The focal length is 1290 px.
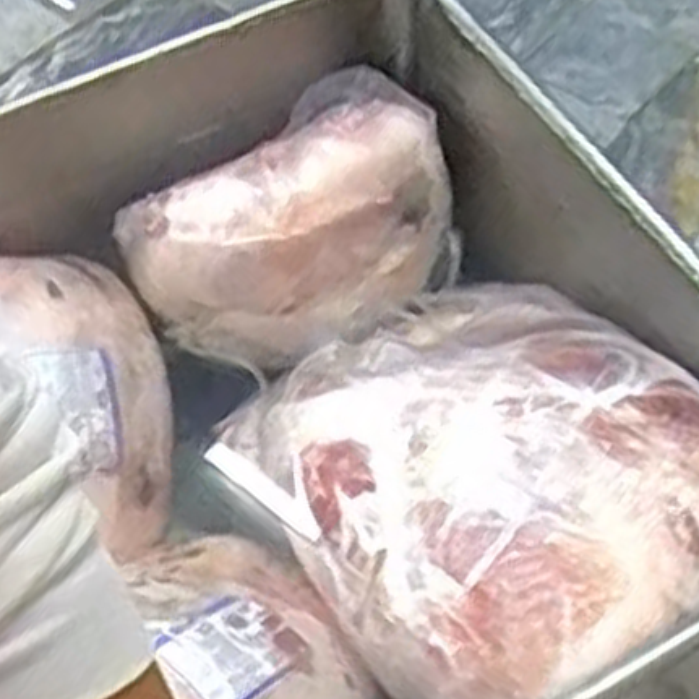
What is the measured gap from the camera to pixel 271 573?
37.46 inches

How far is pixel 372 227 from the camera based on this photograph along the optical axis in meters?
1.104

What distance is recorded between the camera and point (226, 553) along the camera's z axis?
96.6 centimetres

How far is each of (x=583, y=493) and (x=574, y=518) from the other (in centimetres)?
1.9

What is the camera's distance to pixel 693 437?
0.938 metres

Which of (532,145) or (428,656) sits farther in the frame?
(532,145)

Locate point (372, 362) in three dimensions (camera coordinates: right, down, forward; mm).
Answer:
(18, 11, 1025)

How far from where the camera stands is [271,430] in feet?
3.370

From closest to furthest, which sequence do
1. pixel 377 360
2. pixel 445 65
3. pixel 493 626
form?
1. pixel 493 626
2. pixel 377 360
3. pixel 445 65

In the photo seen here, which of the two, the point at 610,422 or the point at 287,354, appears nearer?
the point at 610,422

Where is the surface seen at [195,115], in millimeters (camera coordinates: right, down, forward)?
(-136, -206, 1143)

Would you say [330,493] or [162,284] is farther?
[162,284]

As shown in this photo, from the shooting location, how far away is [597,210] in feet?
3.372

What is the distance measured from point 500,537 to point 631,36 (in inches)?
58.82

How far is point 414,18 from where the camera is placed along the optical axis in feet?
3.766

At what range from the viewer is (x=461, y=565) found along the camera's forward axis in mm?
896

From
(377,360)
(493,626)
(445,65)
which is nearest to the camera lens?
(493,626)

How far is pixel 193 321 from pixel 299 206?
0.132 metres

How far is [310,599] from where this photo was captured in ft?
3.062

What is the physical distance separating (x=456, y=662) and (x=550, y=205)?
0.398m

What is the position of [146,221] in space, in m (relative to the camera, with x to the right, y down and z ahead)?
(-0.171, -0.108, 1.088)

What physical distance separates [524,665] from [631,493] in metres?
0.147

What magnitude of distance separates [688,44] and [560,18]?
0.205 m
